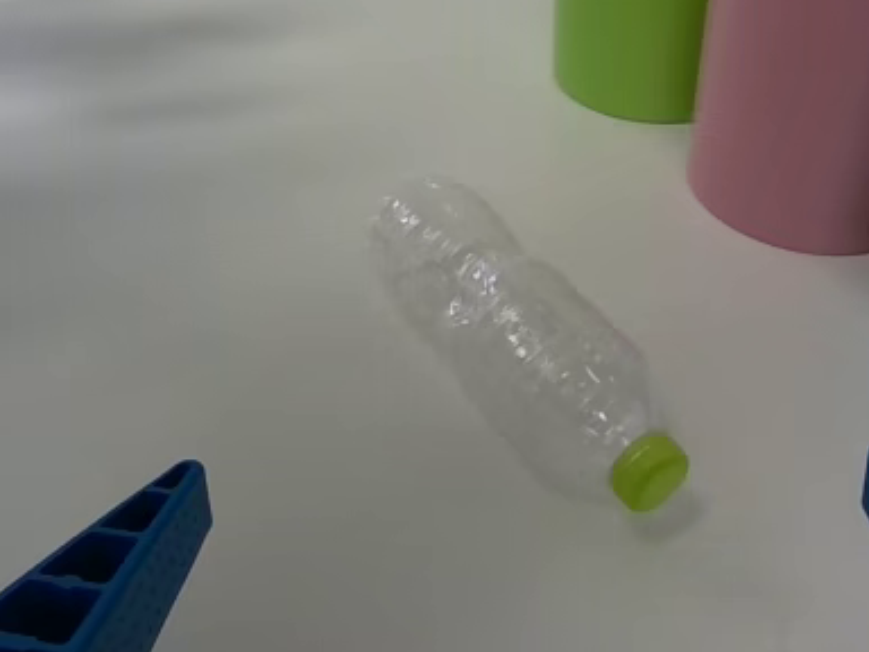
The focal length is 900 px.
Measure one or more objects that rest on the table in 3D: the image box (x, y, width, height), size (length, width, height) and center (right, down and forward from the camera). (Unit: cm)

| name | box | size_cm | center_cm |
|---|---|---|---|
| clear plastic bottle | [371, 179, 317, 333] | [21.7, 5.2, 5.6] | [3.8, 0.5, 42.0] |

